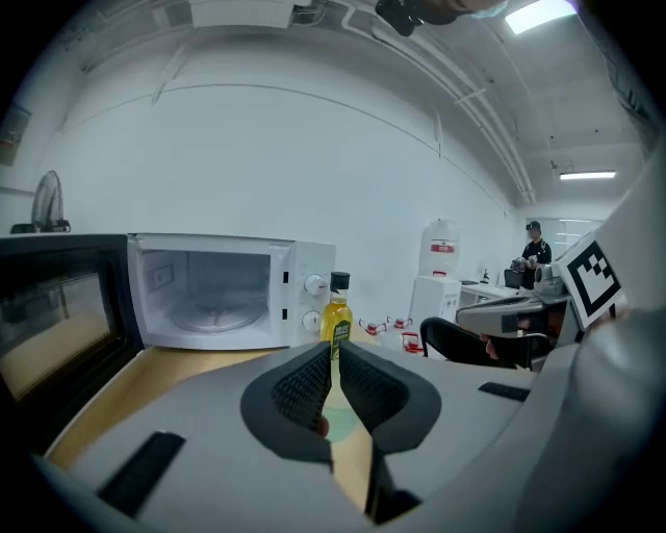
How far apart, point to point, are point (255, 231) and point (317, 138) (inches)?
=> 28.5 inches.
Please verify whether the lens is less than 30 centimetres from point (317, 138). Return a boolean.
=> False
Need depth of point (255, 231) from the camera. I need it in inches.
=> 32.2 inches.
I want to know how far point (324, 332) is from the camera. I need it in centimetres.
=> 26.8 centimetres.
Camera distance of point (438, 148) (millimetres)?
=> 1263 millimetres.
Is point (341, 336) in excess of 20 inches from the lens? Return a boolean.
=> False
